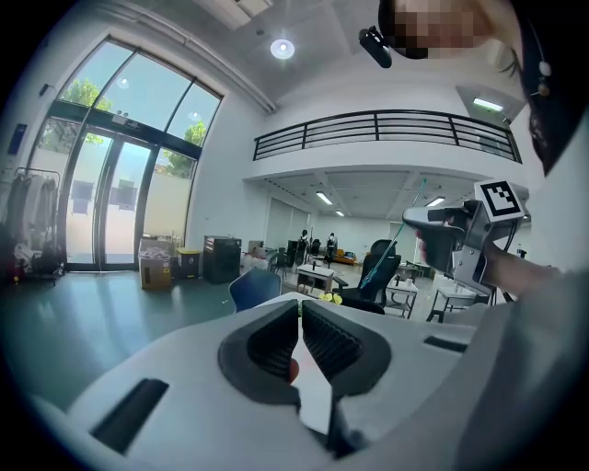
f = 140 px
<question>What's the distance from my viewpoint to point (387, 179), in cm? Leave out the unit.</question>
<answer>270.1</answer>
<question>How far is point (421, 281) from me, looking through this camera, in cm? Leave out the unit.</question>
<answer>363.1</answer>
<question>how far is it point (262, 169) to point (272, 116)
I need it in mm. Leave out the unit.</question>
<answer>1953</answer>
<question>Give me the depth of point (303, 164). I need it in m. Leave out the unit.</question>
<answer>2.496</answer>
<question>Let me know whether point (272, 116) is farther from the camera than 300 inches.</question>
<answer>No.</answer>
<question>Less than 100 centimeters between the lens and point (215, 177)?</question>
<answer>No.</answer>
